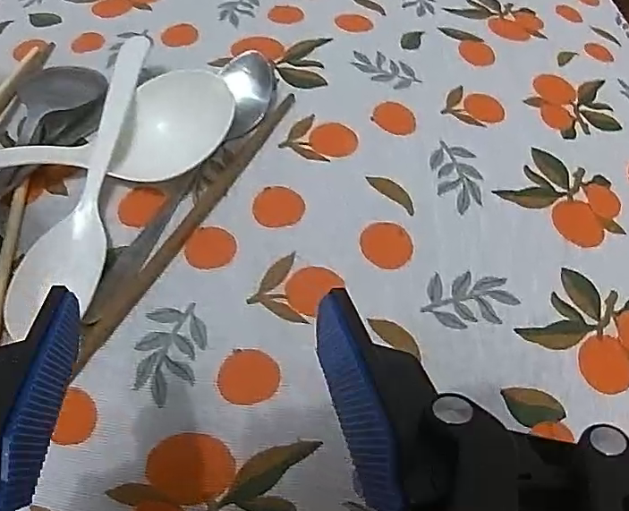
From pixel (230, 229) to the orange-patterned tablecloth at (381, 99) it is ten centimetres.
From pixel (9, 24) to pixel (554, 453) it is thirty-four centimetres.
From pixel (167, 380) to pixel (124, 263) it is five centimetres.
From pixel (150, 69) to pixel (422, 293) it is seventeen centimetres.
Relative to the camera, pixel (150, 69) is deeper than pixel (422, 293) by six centimetres.
For pixel (124, 263) versus the orange-patterned tablecloth at (381, 99), closer to the camera is pixel (124, 263).
